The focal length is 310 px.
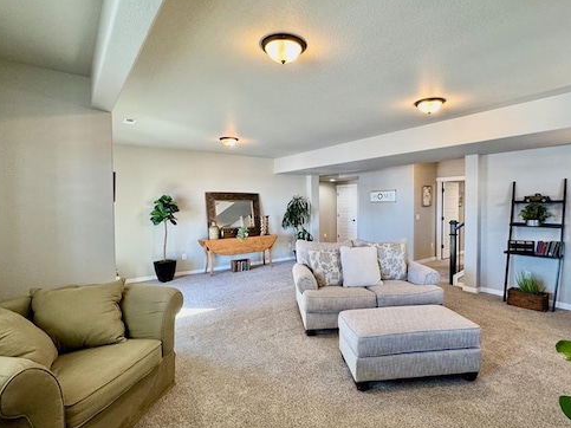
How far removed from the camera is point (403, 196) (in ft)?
21.2

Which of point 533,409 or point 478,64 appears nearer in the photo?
point 533,409

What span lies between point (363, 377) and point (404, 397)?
0.30 meters

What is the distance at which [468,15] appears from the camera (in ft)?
5.53

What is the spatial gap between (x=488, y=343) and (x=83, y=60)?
4.21m

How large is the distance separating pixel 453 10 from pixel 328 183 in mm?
7604

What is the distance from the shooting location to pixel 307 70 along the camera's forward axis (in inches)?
97.2

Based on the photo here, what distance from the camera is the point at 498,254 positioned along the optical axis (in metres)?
4.29

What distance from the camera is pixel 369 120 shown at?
12.7 feet

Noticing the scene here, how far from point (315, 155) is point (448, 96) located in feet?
10.8

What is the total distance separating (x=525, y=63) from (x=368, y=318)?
7.59ft

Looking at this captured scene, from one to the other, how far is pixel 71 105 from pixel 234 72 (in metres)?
1.40

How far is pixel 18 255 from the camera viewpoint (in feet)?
8.21

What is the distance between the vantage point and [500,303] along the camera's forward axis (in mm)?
3878

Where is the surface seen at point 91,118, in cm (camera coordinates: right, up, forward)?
(-165, 82, 280)

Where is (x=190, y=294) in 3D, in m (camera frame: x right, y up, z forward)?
(-1.39, -1.22, 4.74)

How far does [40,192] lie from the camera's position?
8.48ft

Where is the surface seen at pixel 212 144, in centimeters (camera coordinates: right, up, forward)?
(-126, 123, 555)

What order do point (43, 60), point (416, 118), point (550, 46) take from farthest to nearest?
point (416, 118) → point (43, 60) → point (550, 46)

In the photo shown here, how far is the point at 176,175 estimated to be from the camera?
6137 mm

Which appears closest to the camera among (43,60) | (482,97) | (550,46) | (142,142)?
(550,46)

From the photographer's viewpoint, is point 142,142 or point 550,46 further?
point 142,142

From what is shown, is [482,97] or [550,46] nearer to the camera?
[550,46]
